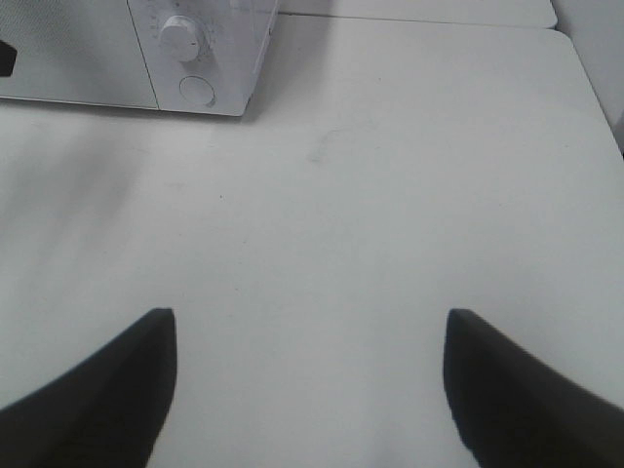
left or right: the microwave at 187,56 position relative to gripper in the image?
Options: right | left
Answer: left
If the gripper wants to line up with the round recessed button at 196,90, which way should it move laterally?
Options: right | left
Answer: left
Picture the gripper moving 87 centimeters forward the way it points: would its fingertips end up short of the microwave at 187,56?
Options: Yes | No
Answer: No
Along the gripper's pointing axis, does a displacement of 100 centimeters leave the fingertips short of the plane level with the round recessed button?
Options: Yes | No
Answer: No
